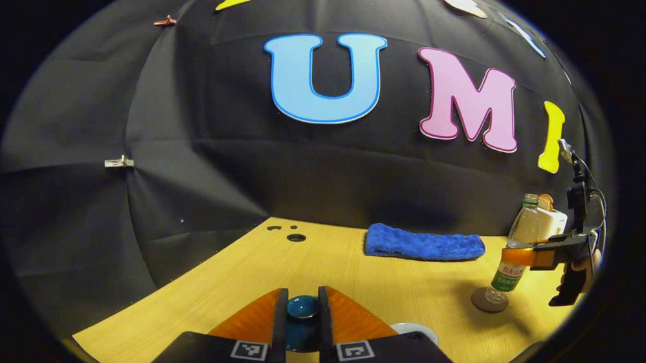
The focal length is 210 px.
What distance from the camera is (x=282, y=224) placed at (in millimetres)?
666

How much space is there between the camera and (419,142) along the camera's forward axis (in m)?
0.499

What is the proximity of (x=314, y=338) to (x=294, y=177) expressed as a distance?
1.765 ft

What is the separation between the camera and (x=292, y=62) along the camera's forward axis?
47.9 cm

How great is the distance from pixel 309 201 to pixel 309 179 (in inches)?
3.22

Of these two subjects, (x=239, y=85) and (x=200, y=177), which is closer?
(x=239, y=85)

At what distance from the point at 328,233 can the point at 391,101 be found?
462mm

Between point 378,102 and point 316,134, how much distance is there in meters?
0.191

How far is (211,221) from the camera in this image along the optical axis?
651 millimetres

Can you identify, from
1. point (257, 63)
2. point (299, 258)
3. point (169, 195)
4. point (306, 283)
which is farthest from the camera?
point (169, 195)

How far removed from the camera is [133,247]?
0.406 meters

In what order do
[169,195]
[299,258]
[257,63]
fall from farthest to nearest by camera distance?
[169,195], [257,63], [299,258]

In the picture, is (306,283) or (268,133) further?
(268,133)

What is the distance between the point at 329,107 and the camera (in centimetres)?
50.4

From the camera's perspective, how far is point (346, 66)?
46.8cm

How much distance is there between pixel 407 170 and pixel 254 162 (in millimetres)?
449

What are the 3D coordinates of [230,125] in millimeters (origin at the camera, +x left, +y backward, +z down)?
(276, -571, -200)

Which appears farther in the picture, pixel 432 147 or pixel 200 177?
pixel 200 177

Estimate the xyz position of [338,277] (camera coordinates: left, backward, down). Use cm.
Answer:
(-3.5, -37.0, 21.5)

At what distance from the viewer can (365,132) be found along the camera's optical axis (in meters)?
0.519

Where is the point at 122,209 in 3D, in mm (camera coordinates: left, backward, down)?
(592, -395, 78)

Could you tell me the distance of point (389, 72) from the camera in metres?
0.456

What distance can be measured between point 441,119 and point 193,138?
75.4 centimetres
